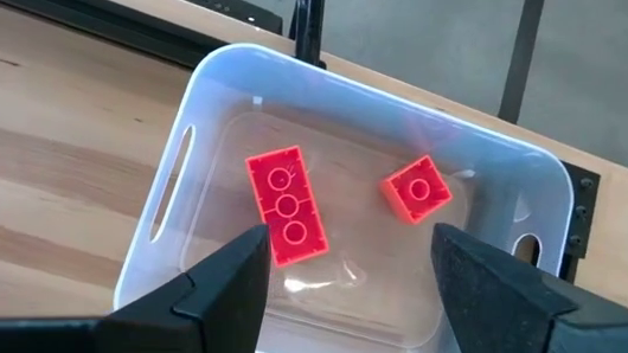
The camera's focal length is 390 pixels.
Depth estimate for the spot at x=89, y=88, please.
23.7 centimetres.
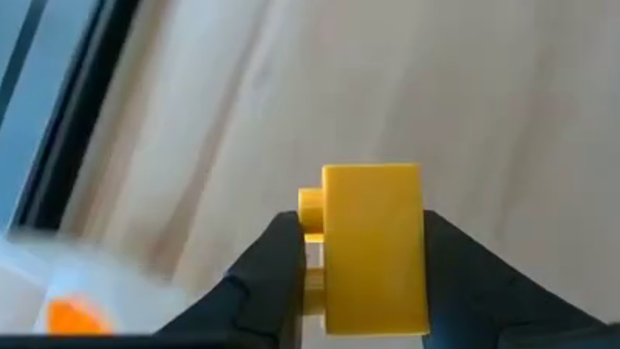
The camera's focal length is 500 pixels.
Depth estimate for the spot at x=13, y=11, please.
167.3 centimetres.
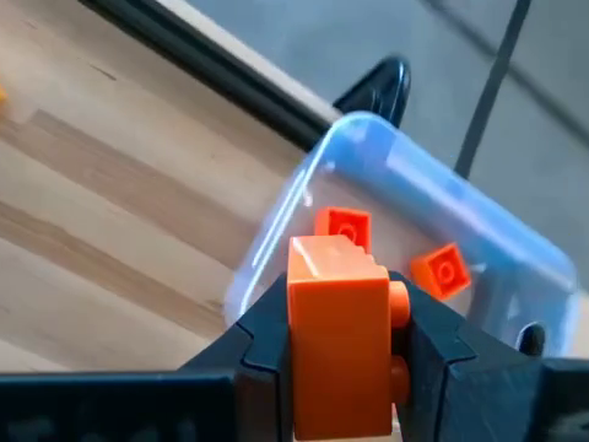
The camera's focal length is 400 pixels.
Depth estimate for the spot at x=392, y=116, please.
26.1 centimetres.
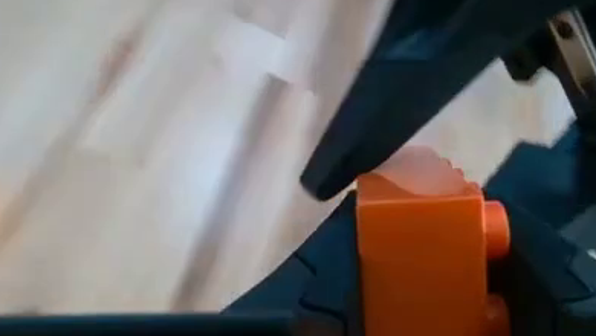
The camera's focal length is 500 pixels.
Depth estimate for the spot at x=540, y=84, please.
50.2 centimetres.
